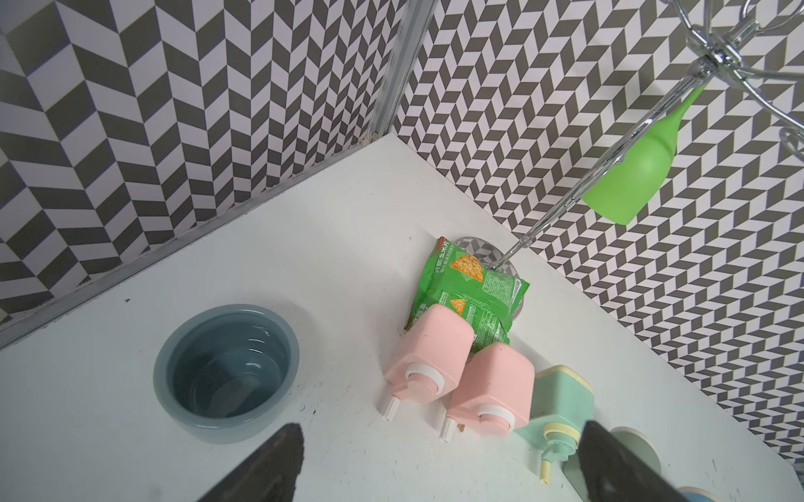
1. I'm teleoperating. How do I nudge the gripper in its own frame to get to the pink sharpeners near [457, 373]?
Right by 2.7 centimeters, down by 10.2 centimeters, forward by 12.4 centimeters
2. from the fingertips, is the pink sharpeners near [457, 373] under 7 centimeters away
No
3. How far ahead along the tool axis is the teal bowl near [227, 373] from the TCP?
10.6 centimeters
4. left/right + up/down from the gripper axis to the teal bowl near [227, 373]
Left by 16.3 centimeters, down by 8.5 centimeters
